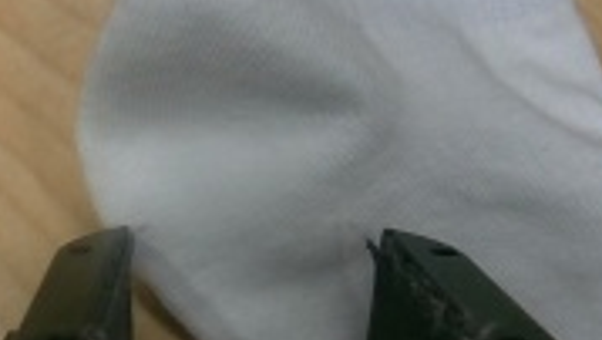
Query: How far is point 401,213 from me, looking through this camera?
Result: 10.2 cm
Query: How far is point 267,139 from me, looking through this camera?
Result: 10.1 cm
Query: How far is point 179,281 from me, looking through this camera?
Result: 9.4 cm
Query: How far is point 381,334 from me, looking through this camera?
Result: 9.2 cm
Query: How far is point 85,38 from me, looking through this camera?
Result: 12.1 cm
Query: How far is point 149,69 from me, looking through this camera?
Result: 9.9 cm
